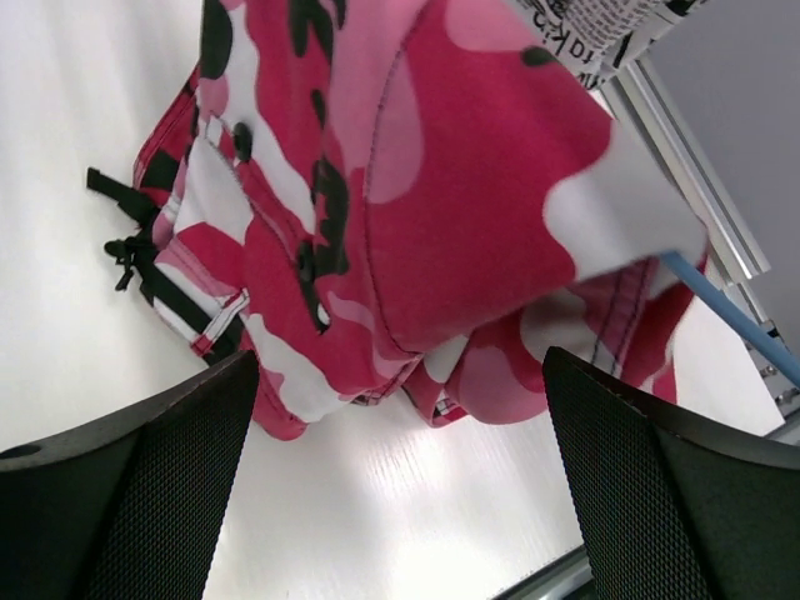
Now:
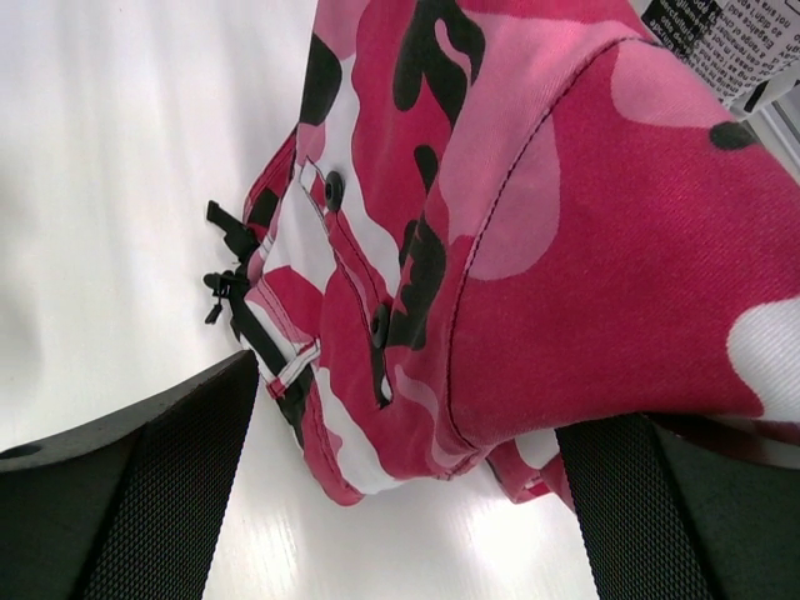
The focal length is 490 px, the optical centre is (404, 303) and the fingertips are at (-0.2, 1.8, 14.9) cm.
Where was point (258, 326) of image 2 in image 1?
[173, 288]
